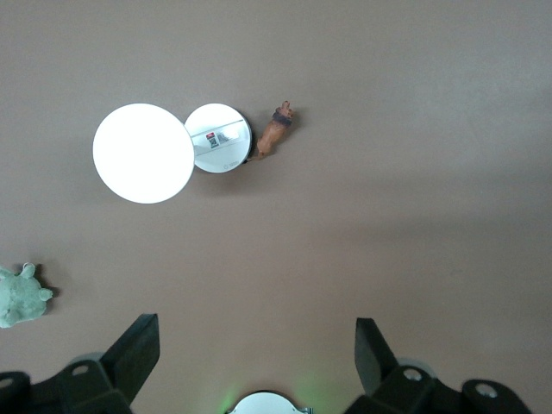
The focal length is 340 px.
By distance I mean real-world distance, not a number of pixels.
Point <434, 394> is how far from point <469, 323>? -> Straight line: 68.4 centimeters.
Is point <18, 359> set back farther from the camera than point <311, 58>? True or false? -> True.
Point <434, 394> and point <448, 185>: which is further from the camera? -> Looks like point <448, 185>.
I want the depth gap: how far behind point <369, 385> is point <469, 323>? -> Around 54.3 centimeters deeper.
